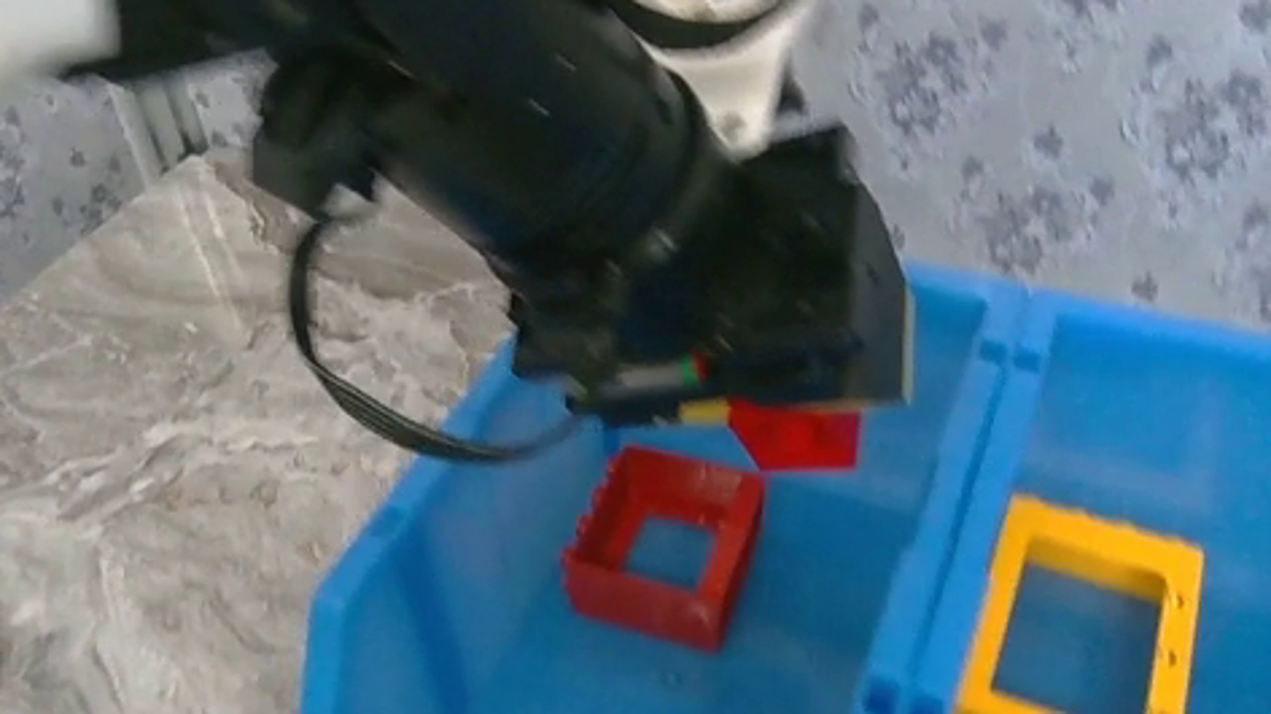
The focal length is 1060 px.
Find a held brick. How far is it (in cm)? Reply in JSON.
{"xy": [803, 437], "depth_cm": 30.5}
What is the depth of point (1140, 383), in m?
0.340
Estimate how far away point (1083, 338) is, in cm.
33.7
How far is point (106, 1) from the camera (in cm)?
12.3
